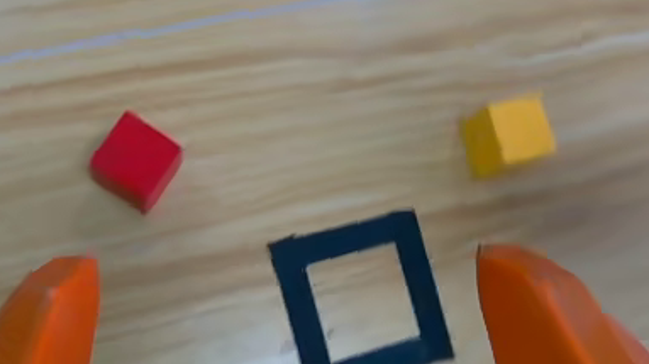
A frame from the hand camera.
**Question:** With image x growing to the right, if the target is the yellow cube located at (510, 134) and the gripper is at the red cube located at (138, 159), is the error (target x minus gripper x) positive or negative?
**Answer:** Positive

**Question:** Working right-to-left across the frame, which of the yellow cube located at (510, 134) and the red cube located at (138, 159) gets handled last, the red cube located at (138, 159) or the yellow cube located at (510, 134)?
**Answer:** The red cube

